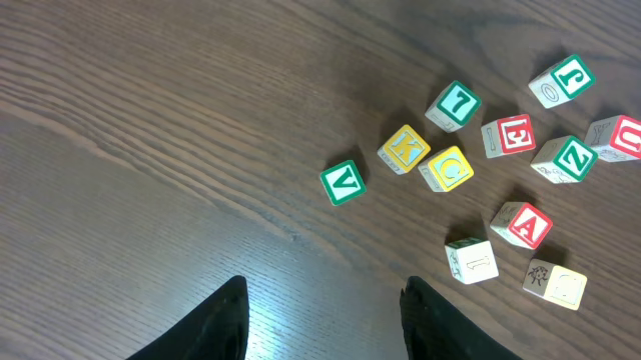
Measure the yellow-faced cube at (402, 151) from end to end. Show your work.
True size ≈ 3.4 cm
Endpoints: (389, 165), (418, 136)
Size in the image = √((418 − 389)² + (165 − 136)²) = 41 px
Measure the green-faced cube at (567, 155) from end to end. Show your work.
True size ≈ 4.1 cm
Endpoints: (549, 180), (579, 141)
Size in the image = √((579 − 549)² + (180 − 141)²) = 49 px
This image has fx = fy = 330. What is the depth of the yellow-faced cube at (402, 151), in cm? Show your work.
Distance = focal length × true size ÷ size in the image = 330 × 3.4 ÷ 41 = 27.4 cm
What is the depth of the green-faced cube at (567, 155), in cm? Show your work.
Distance = focal length × true size ÷ size in the image = 330 × 4.1 ÷ 49 = 27.6 cm
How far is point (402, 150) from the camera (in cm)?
27.1
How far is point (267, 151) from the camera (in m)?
0.301
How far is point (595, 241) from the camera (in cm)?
29.8
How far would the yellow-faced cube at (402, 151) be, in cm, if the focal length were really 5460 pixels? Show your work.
Distance = focal length × true size ÷ size in the image = 5460 × 3.4 ÷ 41 = 452.8 cm
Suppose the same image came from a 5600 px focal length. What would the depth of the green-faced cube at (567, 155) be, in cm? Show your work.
Distance = focal length × true size ÷ size in the image = 5600 × 4.1 ÷ 49 = 468.6 cm
